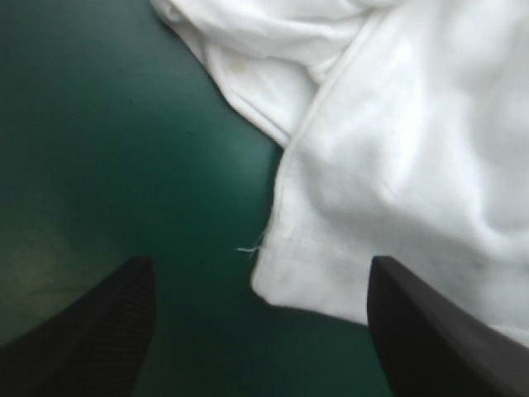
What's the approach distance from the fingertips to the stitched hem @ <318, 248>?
It's 0.031 m.
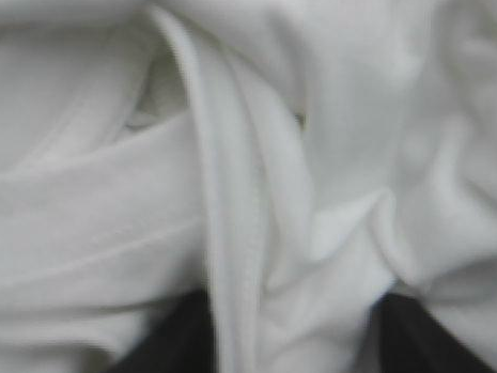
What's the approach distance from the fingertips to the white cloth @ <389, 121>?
It's 0.009 m.
